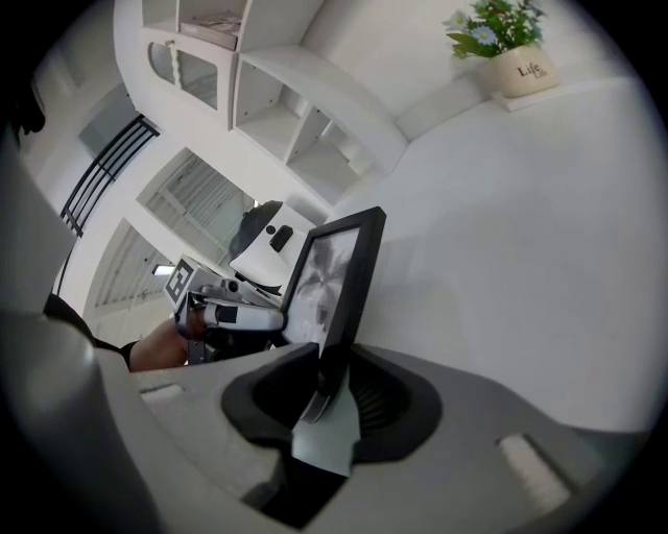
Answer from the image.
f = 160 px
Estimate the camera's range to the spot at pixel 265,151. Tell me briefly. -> The distance between the lens and the spot at pixel 265,151 is 46.2cm.
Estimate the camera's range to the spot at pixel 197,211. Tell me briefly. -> The distance between the lens and the spot at pixel 197,211 is 243.7cm.
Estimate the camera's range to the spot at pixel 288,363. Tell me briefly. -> The distance between the lens and the spot at pixel 288,363 is 7.3cm.
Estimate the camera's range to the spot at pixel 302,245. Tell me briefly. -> The distance between the lens and the spot at pixel 302,245 is 93.6cm.
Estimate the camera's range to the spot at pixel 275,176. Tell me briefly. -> The distance between the lens and the spot at pixel 275,176 is 99.8cm.
